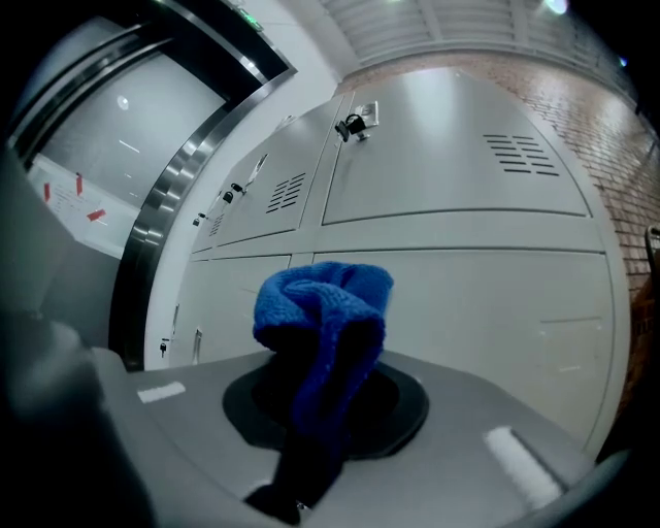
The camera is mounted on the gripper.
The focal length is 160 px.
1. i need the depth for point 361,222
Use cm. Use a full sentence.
The camera is separated from point 361,222 by 13.3 cm.
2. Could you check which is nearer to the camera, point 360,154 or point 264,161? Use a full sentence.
Depth-wise, of point 360,154 and point 264,161, the nearer is point 360,154.
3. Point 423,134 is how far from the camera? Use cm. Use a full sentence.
From where the picture was taken, point 423,134 is about 12.9 cm away.
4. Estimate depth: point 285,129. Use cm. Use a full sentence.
Point 285,129 sits 38.6 cm from the camera.
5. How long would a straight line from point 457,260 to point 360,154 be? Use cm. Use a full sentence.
Taking depth into account, point 457,260 and point 360,154 are 16.1 cm apart.
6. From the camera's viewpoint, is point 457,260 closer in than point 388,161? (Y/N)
Y
